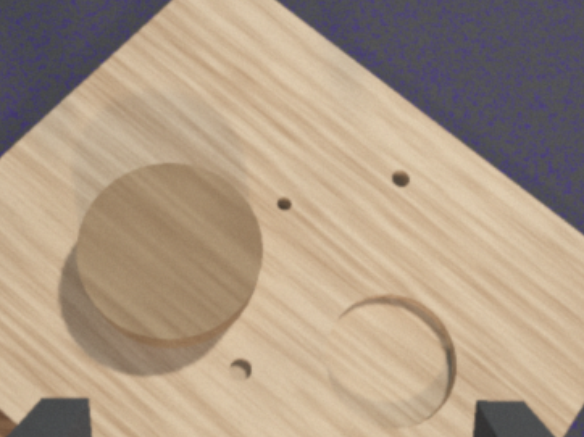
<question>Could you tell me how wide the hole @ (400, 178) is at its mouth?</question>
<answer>around 0.006 m</answer>
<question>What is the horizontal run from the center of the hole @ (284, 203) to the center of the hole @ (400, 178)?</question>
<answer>around 0.041 m</answer>
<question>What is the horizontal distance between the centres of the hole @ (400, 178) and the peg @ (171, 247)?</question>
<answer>around 0.081 m</answer>
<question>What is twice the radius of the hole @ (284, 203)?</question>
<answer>around 0.005 m</answer>
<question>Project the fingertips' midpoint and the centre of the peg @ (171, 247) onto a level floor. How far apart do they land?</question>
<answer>around 0.062 m</answer>
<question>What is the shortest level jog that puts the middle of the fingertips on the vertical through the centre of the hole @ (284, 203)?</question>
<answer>around 0.078 m</answer>
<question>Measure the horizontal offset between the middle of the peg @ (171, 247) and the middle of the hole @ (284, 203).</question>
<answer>around 0.041 m</answer>
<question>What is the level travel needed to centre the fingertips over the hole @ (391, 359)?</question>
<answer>around 0.050 m</answer>
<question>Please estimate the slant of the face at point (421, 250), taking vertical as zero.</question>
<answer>around 90 degrees</answer>
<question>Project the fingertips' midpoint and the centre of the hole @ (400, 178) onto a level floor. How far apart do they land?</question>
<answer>around 0.100 m</answer>
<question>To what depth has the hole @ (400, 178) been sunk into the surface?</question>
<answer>around 0.006 m</answer>
